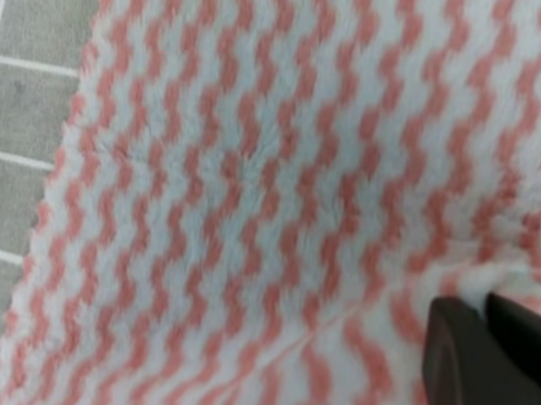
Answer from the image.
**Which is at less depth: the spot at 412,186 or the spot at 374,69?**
the spot at 412,186

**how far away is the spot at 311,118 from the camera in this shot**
17.7 cm

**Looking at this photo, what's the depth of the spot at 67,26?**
22.8 cm

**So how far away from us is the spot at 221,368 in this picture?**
16.9 cm

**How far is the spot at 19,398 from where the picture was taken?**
19.2 cm

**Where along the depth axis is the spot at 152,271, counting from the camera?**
18.7 cm

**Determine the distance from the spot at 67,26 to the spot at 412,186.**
15.8 cm

